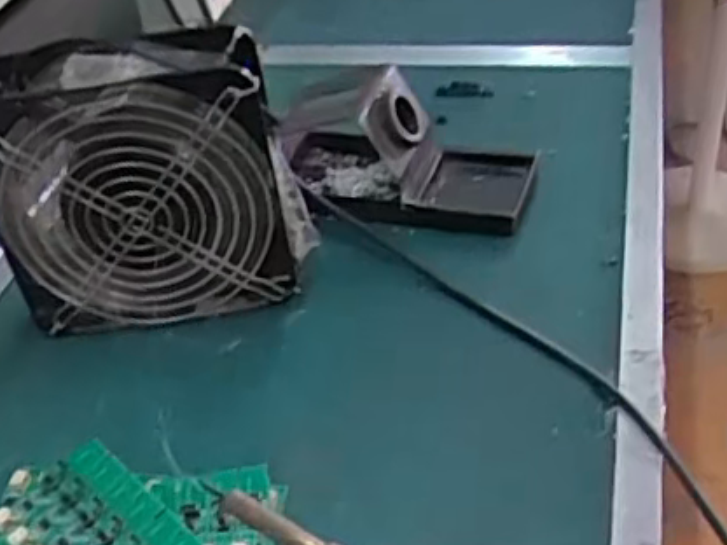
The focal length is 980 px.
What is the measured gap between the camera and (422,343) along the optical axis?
54.4 cm

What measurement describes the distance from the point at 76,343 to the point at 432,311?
201mm

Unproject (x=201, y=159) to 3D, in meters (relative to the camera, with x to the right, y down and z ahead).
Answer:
(-0.082, -0.057, 0.495)

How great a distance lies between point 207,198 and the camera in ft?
1.670

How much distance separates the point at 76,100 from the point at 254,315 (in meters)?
0.156

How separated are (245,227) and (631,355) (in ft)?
0.696

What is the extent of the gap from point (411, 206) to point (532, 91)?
190 millimetres

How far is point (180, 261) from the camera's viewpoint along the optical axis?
0.528 meters

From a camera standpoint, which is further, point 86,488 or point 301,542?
point 86,488

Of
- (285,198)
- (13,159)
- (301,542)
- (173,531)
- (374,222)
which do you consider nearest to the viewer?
(301,542)

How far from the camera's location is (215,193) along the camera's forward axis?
508 mm

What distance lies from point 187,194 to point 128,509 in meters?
0.166

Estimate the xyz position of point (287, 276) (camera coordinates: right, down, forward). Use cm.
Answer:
(-4.3, 0.2, 54.9)

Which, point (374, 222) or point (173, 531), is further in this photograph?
point (374, 222)

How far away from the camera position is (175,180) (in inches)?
19.70

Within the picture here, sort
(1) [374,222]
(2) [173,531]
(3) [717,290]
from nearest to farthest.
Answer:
(2) [173,531] → (1) [374,222] → (3) [717,290]

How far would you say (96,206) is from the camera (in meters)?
0.503

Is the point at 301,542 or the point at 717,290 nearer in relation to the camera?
the point at 301,542

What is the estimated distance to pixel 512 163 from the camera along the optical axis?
2.089 ft

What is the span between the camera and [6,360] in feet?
1.707

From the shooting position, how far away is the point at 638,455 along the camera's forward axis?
17.41 inches

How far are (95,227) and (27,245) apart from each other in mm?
40

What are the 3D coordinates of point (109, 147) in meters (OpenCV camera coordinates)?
(-0.126, -0.062, 0.488)
